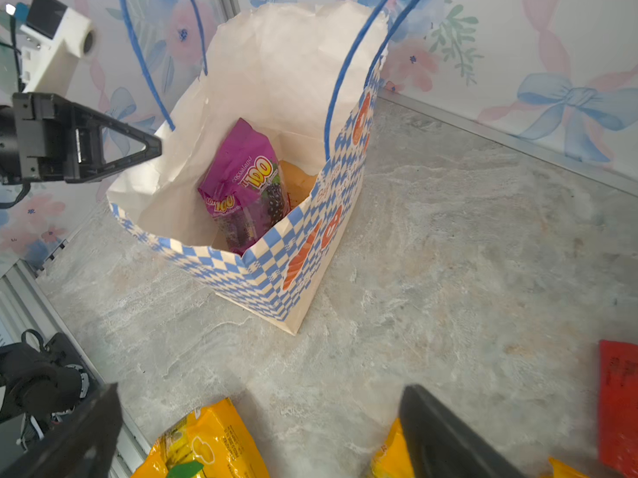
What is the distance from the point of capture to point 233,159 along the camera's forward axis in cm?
38.2

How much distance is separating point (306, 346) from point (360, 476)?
0.524ft

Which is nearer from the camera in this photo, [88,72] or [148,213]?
[148,213]

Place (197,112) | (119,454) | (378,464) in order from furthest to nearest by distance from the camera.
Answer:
1. (119,454)
2. (378,464)
3. (197,112)

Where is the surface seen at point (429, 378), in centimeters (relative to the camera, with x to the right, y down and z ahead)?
(14.4, 17.5, 43.2)

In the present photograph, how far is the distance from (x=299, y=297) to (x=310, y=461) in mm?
210

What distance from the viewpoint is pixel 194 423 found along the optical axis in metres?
0.374

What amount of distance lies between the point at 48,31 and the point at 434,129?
0.574m

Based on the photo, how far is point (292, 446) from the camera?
1.320ft

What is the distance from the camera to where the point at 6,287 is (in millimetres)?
501

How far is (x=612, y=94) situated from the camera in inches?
18.61

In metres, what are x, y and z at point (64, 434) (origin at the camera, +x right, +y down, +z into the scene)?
(-0.057, 0.041, 0.057)

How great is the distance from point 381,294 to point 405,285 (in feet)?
0.124

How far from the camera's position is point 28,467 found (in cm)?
4.9

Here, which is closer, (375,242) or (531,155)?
(375,242)

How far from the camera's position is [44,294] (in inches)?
19.43

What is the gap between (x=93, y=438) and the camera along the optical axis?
0.065 meters

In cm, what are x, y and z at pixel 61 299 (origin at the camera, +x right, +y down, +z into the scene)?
(-50.1, 11.1, 48.9)

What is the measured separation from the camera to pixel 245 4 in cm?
67.2

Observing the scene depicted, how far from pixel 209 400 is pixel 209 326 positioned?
0.103 metres

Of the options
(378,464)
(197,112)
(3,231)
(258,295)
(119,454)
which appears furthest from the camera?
(3,231)

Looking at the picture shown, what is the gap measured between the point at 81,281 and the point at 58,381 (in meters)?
0.192

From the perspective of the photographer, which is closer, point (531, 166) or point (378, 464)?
point (378, 464)
